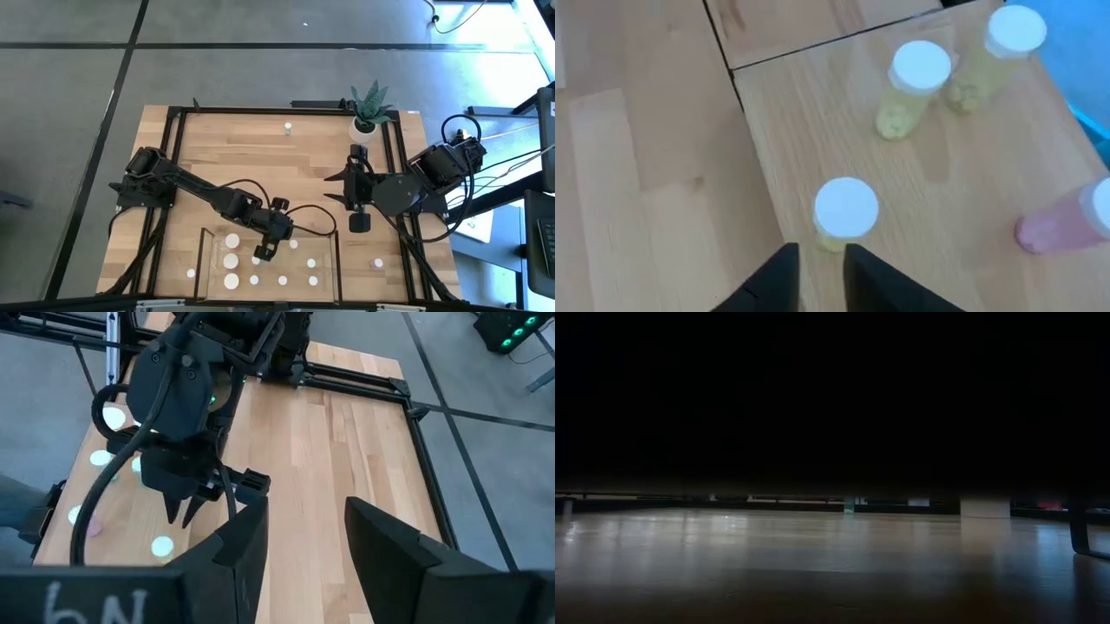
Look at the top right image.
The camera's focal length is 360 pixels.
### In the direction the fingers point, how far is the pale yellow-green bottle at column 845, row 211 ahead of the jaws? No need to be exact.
Roughly 4 centimetres ahead of the tips.

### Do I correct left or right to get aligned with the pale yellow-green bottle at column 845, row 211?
Hmm, right.

